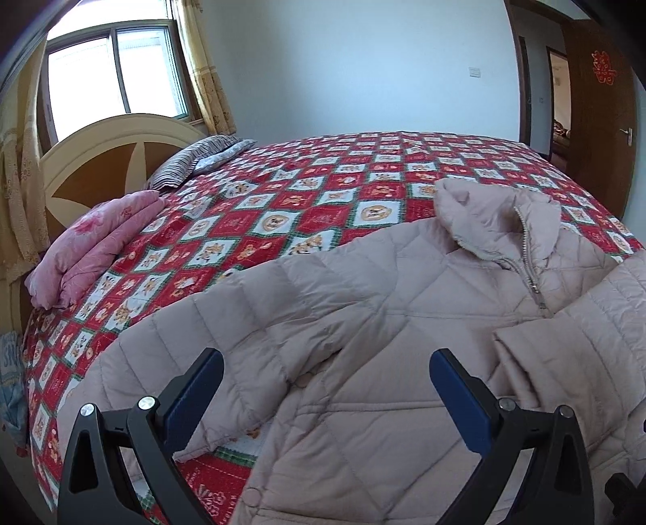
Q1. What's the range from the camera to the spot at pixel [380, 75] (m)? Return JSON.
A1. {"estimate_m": 1.466}

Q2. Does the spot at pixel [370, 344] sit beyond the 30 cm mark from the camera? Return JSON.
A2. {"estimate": false}

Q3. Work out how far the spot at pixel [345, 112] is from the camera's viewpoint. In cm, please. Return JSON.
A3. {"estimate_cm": 175.4}

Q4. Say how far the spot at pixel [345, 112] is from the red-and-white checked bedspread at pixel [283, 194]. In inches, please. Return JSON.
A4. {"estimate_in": 67.4}

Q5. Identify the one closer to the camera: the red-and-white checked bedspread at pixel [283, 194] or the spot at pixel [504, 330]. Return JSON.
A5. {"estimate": "spot at pixel [504, 330]"}

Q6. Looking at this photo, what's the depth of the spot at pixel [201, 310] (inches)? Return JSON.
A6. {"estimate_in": 8.3}

